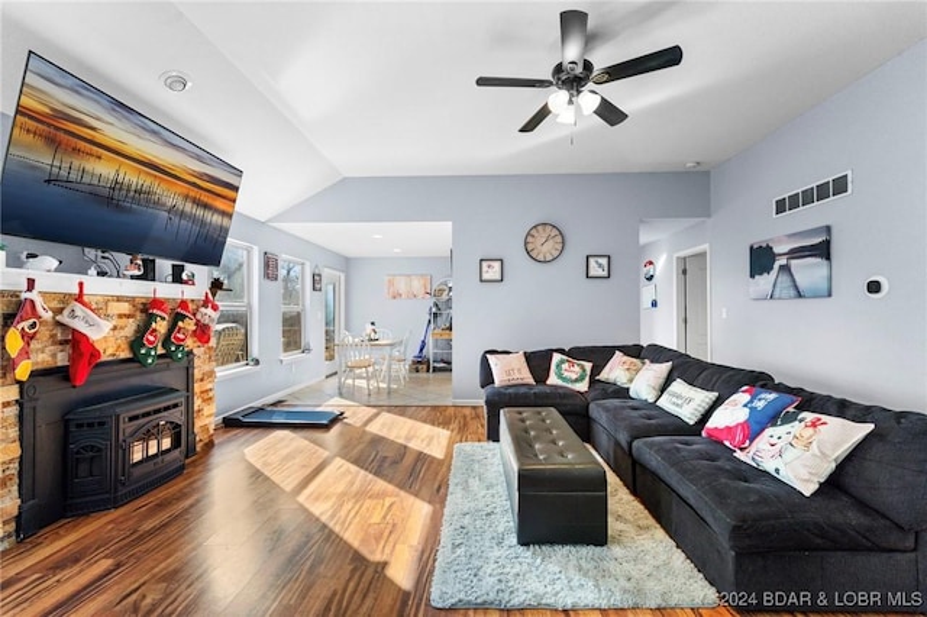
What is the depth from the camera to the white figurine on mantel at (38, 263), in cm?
235.2
